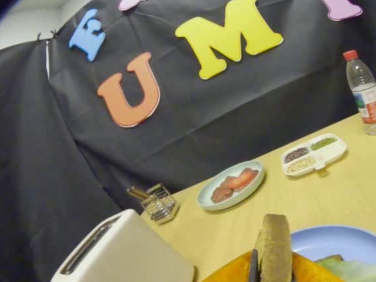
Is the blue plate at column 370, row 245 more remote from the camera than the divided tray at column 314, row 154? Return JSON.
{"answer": false}

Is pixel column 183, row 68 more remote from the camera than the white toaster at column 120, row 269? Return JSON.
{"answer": true}

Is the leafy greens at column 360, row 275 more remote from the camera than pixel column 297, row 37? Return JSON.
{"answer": false}

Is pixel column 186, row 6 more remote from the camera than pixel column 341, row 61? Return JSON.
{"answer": true}

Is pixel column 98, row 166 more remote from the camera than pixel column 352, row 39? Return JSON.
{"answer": true}

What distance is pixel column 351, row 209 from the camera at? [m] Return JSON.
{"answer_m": 0.226}

